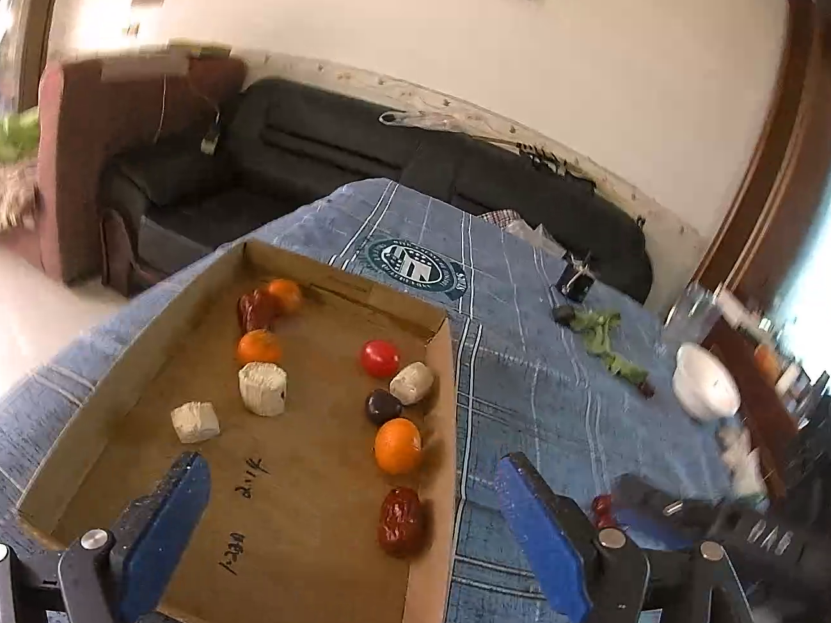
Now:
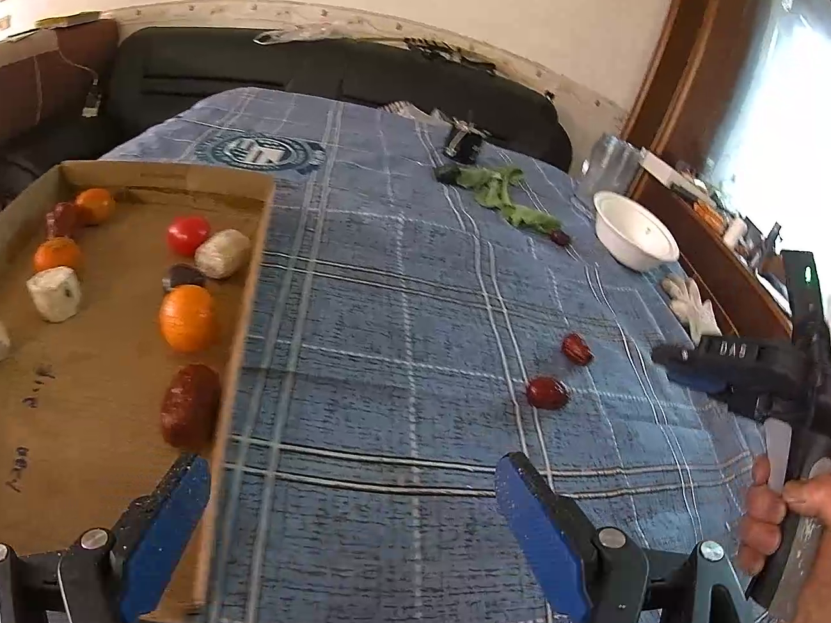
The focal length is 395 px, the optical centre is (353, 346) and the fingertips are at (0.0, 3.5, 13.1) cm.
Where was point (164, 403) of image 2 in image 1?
[384, 519]
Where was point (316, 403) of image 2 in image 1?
[479, 526]
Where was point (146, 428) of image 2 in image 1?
[358, 534]
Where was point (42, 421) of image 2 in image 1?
[255, 512]
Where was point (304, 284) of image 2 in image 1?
[466, 419]
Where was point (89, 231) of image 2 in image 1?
[277, 322]
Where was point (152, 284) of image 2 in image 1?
[349, 398]
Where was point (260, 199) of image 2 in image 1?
[432, 330]
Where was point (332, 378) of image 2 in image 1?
[490, 508]
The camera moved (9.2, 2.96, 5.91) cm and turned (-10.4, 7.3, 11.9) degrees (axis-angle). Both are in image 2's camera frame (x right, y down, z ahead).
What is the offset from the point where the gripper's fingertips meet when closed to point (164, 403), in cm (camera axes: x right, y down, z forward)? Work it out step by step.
Same point in image 1: (384, 519)
Lens distortion: too large to triangulate
Depth by eye: about 15.9 cm
Right of the camera: about -8.4 cm
Down from the camera: about 2.5 cm
From the fingertips = (right, down, depth) - fingertips = (-8.4, 2.5, 15.9) - (0.0, 3.5, 13.1) = (-8.4, -1.0, 2.8) cm
Is that point where the fingertips would close? no
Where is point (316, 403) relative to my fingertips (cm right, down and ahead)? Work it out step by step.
Same point in image 1: (479, 526)
Lens distortion: too large to triangulate
Depth by eye: about 20.6 cm
Right of the camera = (x - centre x) * depth / focal length = (316 - 353) * 20.6 / 395 = -1.9 cm
Down from the camera = (y - centre y) * depth / focal length = (403 - 346) * 20.6 / 395 = 3.0 cm
From the fingertips = (right, down, depth) - fingertips = (-1.9, 3.0, 20.6) - (0.0, 3.5, 13.1) = (-1.9, -0.5, 7.5) cm
Is that point where the fingertips would close? no
